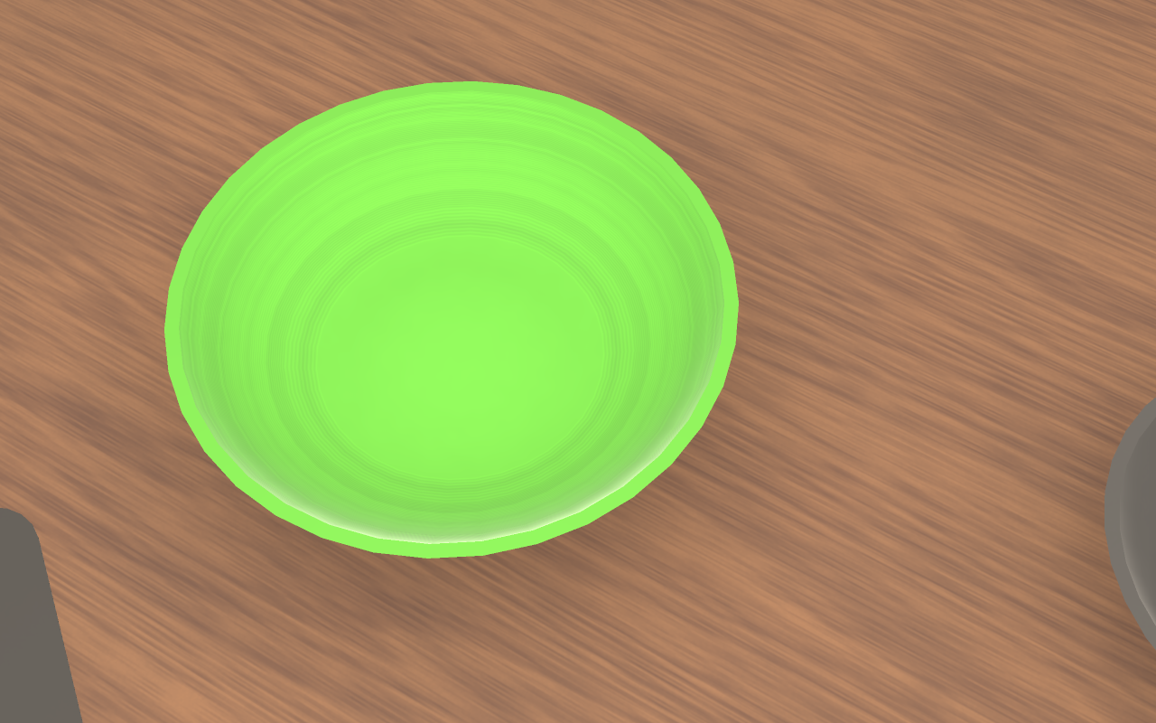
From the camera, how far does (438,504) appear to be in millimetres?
306

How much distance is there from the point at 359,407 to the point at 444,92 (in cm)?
7.6

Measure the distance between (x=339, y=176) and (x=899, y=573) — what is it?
0.505ft

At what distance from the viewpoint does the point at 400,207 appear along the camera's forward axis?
346 mm

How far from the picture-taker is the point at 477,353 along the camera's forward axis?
0.329 meters

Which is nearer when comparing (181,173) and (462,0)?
(181,173)

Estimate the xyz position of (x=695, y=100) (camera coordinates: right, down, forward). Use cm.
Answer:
(3.0, -6.6, 37.3)

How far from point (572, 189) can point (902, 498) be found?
103 mm

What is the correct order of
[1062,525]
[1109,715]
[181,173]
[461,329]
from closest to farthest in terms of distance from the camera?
1. [1109,715]
2. [1062,525]
3. [461,329]
4. [181,173]

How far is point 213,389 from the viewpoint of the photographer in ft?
1.006

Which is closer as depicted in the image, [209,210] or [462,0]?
[209,210]

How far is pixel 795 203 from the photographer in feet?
1.166

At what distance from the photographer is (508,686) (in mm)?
292

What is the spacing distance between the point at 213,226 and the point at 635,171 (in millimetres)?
94

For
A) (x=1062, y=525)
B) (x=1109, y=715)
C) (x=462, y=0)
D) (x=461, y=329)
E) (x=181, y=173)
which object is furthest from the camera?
(x=462, y=0)

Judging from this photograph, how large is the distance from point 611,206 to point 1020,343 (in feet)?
0.322

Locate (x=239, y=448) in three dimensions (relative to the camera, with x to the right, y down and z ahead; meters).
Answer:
(-0.069, 0.018, 0.299)

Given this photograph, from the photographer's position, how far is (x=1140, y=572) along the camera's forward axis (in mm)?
293

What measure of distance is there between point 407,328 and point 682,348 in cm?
6.3

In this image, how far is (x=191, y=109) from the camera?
372 millimetres

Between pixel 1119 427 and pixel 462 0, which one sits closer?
pixel 1119 427

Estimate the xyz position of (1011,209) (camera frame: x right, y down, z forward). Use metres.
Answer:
(0.104, -0.037, 0.354)

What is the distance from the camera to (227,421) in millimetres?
303
